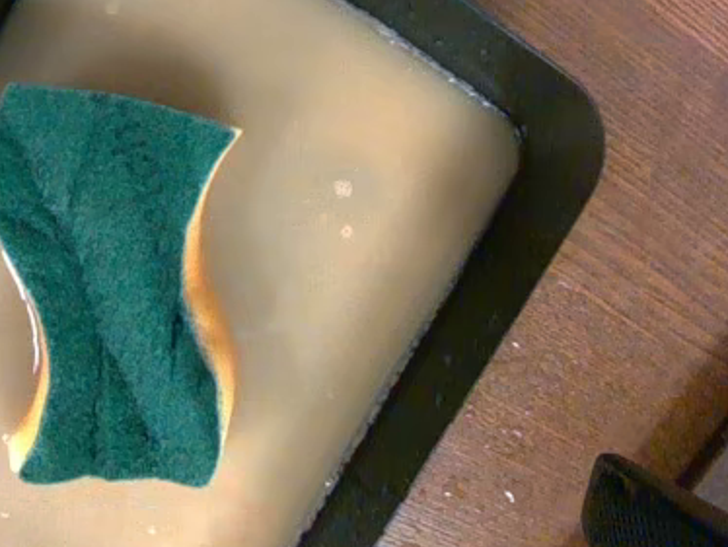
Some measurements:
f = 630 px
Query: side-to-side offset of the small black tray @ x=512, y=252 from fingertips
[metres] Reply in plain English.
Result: The lateral move that lines the hand up with the small black tray @ x=512, y=252 is 0.079 m right.
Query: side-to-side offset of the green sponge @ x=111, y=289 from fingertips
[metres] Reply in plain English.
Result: The lateral move that lines the hand up with the green sponge @ x=111, y=289 is 0.048 m left.
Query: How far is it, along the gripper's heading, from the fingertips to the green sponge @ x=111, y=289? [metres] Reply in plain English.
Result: In the pointing direction, the distance still to close between the jaws and the green sponge @ x=111, y=289 is 0.093 m.
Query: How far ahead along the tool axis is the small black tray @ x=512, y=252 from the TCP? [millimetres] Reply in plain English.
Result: The approach-axis offset between the TCP and the small black tray @ x=512, y=252 is 123 mm.
